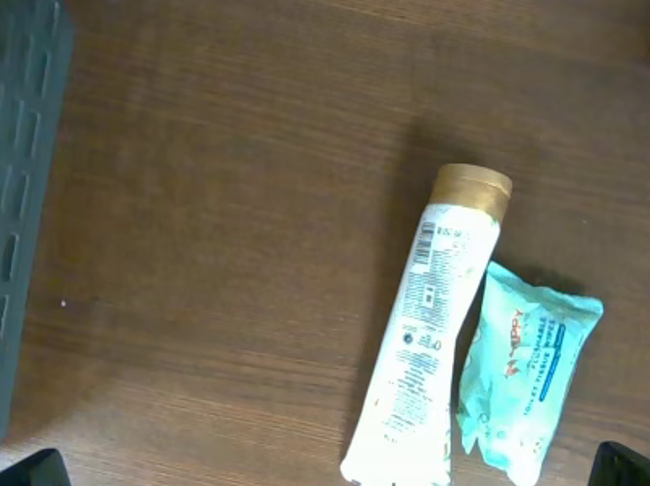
- For my lab report, what is the width of the green wipes packet, in centimeters? Tell me briefly.
- Roughly 6.3 centimeters.
- How long is the green wipes packet, in centimeters? Tell me briefly.
- I'd say 11.5 centimeters.
- For this image, determine the depth of the white tan-capped plastic tube. [centimeters] Tell me briefly.
- Approximately 32.4 centimeters.
- From where this photo was taken, how far away is the green wipes packet, in centimeters? Tell me briefly.
- The depth is 32.0 centimeters.
